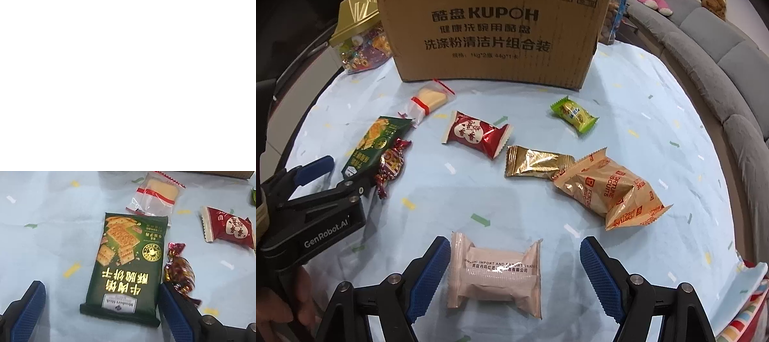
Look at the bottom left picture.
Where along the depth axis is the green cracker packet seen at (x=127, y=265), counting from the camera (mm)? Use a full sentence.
The camera sees the green cracker packet seen at (x=127, y=265) at a depth of 114 millimetres.
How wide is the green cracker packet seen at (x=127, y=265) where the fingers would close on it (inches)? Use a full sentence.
For the green cracker packet seen at (x=127, y=265), the width is 1.8 inches.
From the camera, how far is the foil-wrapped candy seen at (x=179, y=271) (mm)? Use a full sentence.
The estimated depth of the foil-wrapped candy seen at (x=179, y=271) from the camera is 114 millimetres.
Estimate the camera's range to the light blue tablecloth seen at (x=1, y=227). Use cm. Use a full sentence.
In camera coordinates, the light blue tablecloth seen at (x=1, y=227) has a depth of 15.2 centimetres.
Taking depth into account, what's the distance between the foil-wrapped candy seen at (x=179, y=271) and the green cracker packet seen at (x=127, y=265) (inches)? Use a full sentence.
The foil-wrapped candy seen at (x=179, y=271) and the green cracker packet seen at (x=127, y=265) sit about 1.5 inches from each other.
